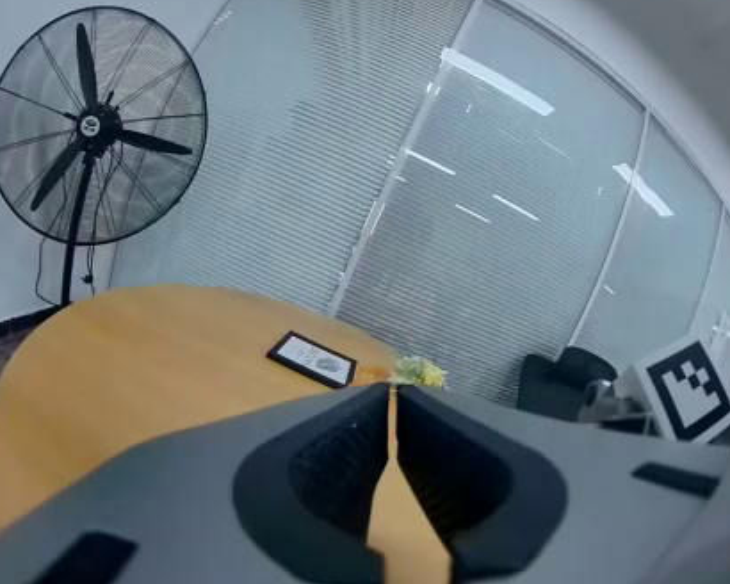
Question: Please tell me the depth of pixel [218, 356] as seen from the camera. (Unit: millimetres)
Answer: 514 mm

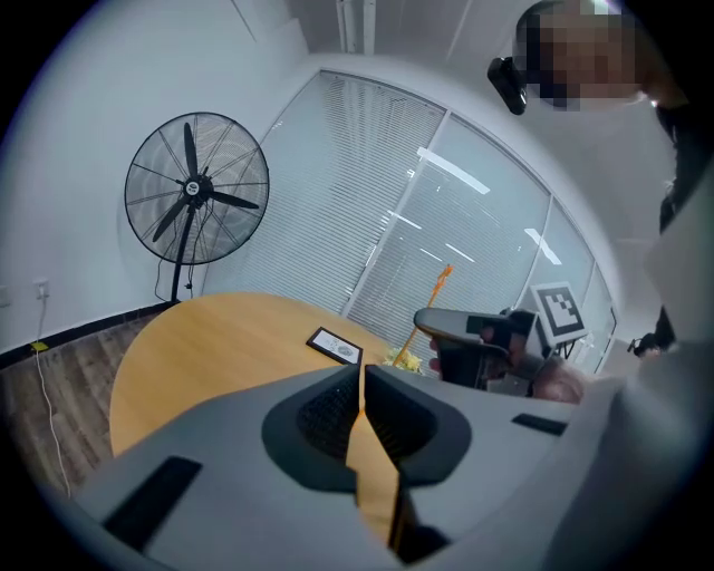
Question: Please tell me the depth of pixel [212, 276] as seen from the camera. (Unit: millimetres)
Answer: 1021 mm

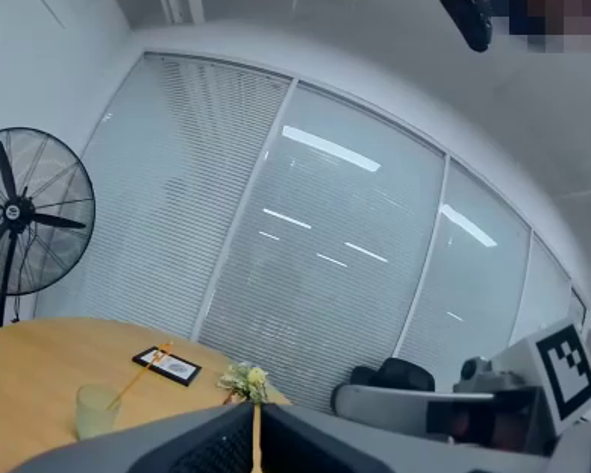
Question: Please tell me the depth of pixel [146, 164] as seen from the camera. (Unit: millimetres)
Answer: 1137 mm

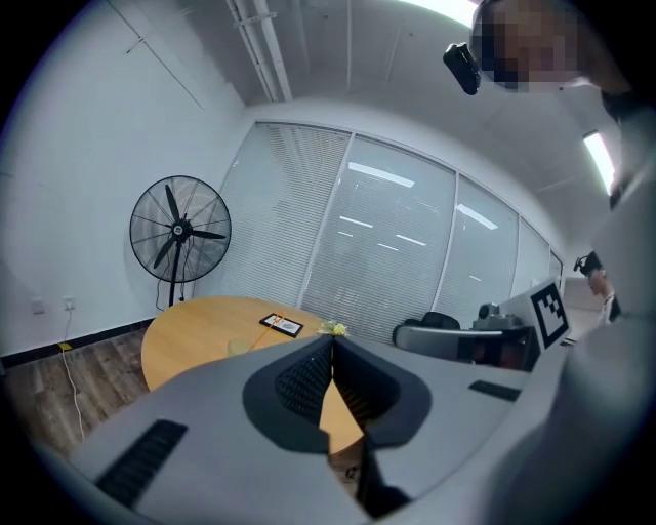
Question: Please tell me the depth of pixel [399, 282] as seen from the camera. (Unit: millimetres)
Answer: 1171 mm

